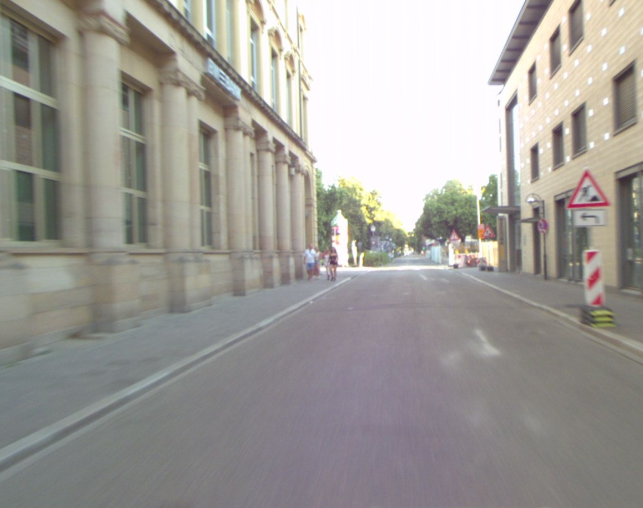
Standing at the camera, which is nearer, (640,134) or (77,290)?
(77,290)

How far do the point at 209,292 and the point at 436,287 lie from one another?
9991 millimetres

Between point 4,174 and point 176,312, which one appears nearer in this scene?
point 4,174

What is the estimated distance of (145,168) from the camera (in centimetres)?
1258

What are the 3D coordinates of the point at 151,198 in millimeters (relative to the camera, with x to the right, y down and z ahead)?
(-3924, -1313, 12528)

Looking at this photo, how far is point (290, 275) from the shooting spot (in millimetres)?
23406

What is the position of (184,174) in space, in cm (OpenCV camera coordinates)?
(-330, -196, 1296)

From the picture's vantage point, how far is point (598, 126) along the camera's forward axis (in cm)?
1428

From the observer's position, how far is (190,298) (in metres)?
13.0

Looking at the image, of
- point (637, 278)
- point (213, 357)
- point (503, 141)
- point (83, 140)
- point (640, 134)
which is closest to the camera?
point (213, 357)

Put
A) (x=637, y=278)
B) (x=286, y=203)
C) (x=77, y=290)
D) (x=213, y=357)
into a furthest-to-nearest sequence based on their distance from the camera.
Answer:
1. (x=286, y=203)
2. (x=637, y=278)
3. (x=77, y=290)
4. (x=213, y=357)

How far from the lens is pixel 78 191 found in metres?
10.3

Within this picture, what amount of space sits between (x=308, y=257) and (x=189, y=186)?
12244 millimetres

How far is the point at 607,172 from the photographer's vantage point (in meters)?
13.6

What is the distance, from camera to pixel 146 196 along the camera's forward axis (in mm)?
12582

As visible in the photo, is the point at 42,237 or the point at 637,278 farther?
the point at 637,278

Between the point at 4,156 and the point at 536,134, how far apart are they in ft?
65.1

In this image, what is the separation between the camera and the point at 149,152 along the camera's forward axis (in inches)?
494

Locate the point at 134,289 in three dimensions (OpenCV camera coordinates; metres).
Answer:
(-3.61, 0.70, 10.46)

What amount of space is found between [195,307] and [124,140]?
13.9 ft

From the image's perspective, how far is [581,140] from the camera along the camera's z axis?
16423 mm

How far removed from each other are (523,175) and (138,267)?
19.2 meters

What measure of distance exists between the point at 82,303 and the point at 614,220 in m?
13.1
